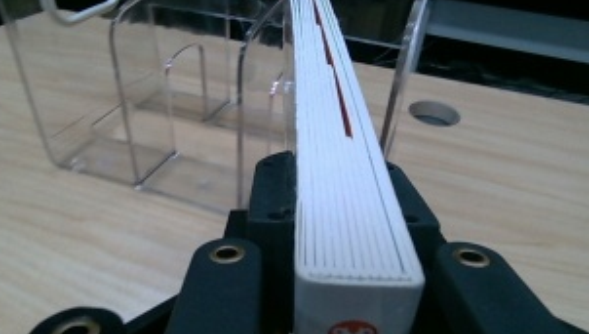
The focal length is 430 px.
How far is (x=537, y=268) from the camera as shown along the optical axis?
265mm

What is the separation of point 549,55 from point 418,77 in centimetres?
140.5

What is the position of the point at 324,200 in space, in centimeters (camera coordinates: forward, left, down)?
(7.8, -0.6, 0.6)

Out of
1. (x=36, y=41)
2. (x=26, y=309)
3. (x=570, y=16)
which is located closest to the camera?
(x=26, y=309)

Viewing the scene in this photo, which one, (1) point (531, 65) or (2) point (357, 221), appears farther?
(1) point (531, 65)

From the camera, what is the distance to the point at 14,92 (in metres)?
0.41

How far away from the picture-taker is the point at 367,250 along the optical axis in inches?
2.67

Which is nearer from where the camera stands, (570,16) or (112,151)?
(112,151)

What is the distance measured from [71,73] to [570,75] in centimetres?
197.5

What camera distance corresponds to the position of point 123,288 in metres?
0.24

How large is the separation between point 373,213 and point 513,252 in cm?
24.2

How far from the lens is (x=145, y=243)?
0.872 feet

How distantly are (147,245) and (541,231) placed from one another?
0.27 meters

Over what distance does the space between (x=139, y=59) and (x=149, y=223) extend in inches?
4.15

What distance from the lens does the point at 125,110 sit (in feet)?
0.86

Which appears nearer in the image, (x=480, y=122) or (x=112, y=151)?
(x=112, y=151)

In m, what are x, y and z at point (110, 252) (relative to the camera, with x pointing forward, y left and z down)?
(0.258, 0.113, 0.053)

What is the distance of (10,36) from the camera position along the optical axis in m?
0.26

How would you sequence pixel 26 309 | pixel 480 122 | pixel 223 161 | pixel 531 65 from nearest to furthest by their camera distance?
pixel 26 309
pixel 223 161
pixel 480 122
pixel 531 65

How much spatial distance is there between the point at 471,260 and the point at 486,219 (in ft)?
0.82

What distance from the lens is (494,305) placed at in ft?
0.20

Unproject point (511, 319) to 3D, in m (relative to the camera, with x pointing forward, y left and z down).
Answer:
(0.058, -0.030, 0.021)

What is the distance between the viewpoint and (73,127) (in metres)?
0.33
